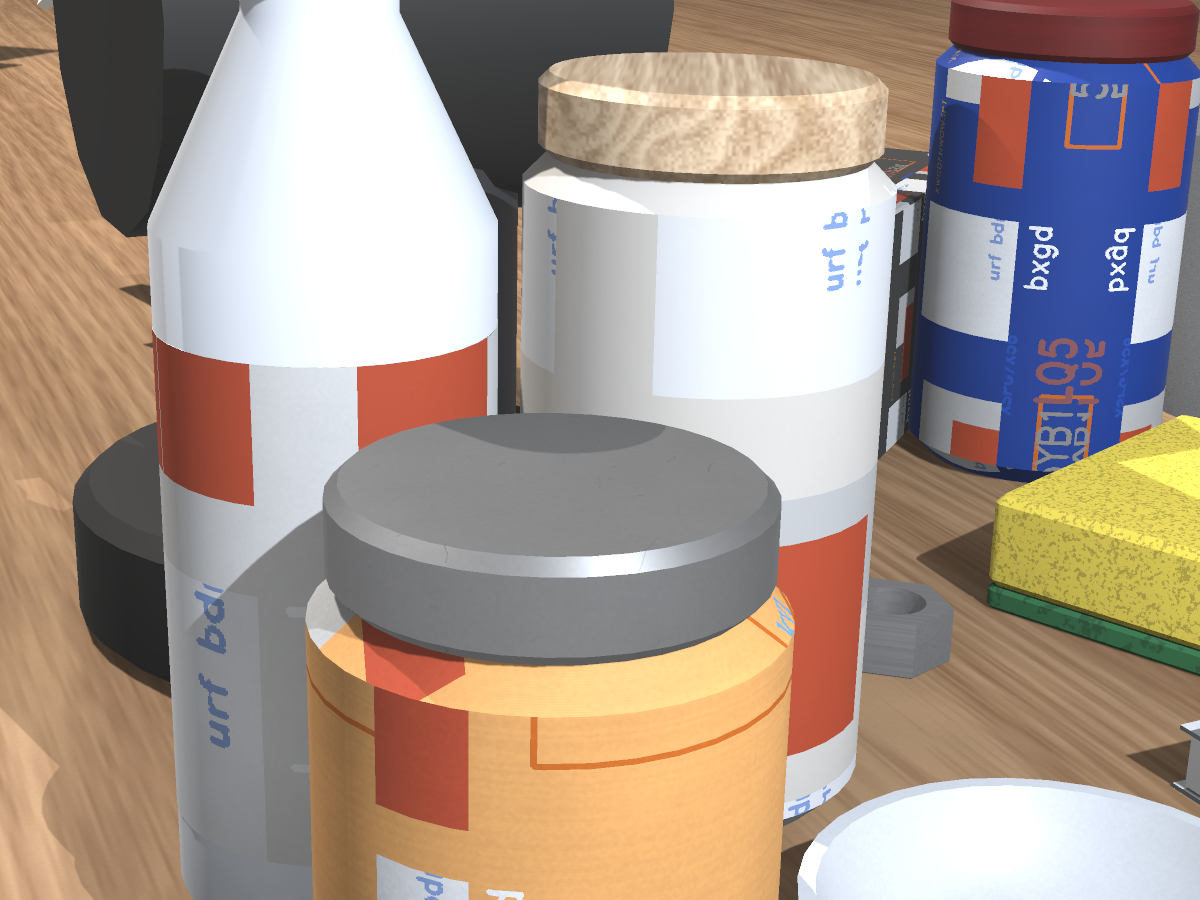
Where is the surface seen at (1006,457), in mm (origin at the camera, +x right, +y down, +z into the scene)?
(121, 2, 572)

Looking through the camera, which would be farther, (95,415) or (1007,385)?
(95,415)

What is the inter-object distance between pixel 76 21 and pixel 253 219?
163mm

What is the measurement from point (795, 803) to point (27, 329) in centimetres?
44.3

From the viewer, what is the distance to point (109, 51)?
412 mm

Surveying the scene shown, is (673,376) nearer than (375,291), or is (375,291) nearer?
(375,291)

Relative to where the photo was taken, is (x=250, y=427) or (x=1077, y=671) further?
(x=1077, y=671)

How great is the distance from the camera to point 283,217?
0.300 meters

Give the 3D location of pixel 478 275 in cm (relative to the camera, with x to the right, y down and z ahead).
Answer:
(-2.0, -2.9, 31.7)

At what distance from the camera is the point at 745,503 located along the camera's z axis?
10.34 inches

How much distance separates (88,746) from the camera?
405mm

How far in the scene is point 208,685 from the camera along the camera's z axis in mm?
329

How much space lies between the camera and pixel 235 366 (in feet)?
1.005

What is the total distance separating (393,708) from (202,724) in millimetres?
93

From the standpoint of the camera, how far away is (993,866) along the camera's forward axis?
350 mm

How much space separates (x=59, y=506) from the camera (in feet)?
1.772

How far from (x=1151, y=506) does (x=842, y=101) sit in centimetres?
18.3

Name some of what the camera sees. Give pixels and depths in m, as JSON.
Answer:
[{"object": "nut", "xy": [905, 629], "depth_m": 0.442}]
